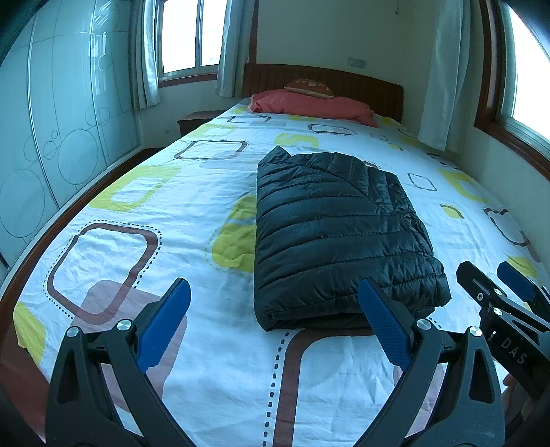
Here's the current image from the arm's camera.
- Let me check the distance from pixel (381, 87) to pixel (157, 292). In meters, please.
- Around 2.092 meters.
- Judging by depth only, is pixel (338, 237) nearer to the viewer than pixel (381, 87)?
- Yes
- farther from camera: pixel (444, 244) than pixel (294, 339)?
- Yes
